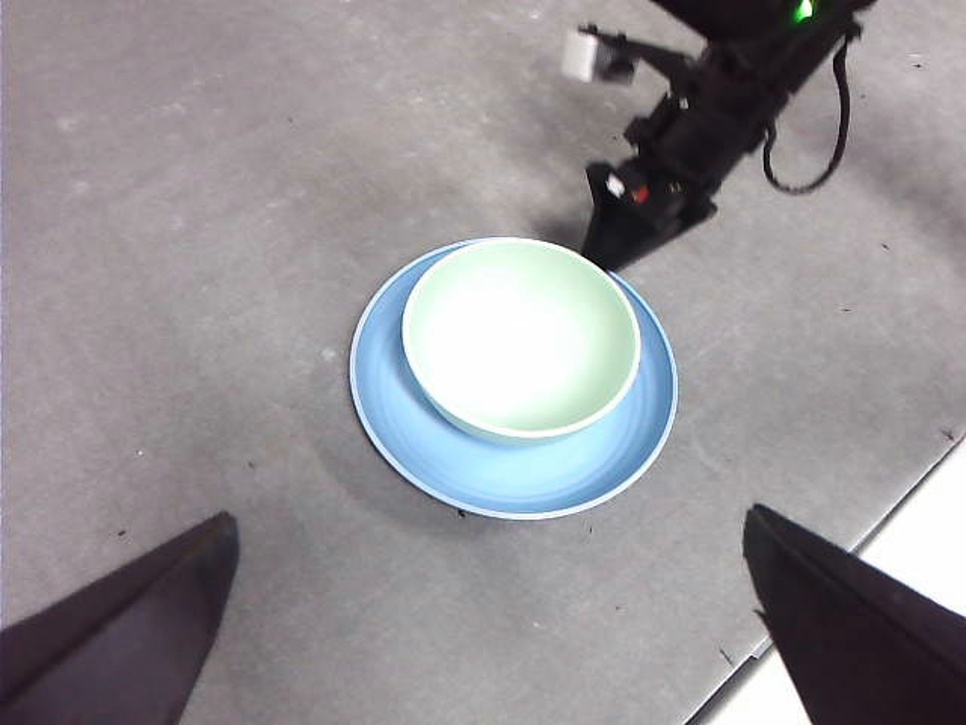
To get my fingers lined up with the blue plate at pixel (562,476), which way and how far do I move sideways? Roughly is fine.
Answer:
0.04m to the right
How far is the green bowl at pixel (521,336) in front of your fingers, counting only the gripper's forward direction? Roughly is fine.
Answer:
About 0.31m
The green bowl: left or right of the hand?
Answer:
Right
In the direction the gripper is pointing, how far off is the blue plate? Roughly is fine.
Answer:
About 0.25m
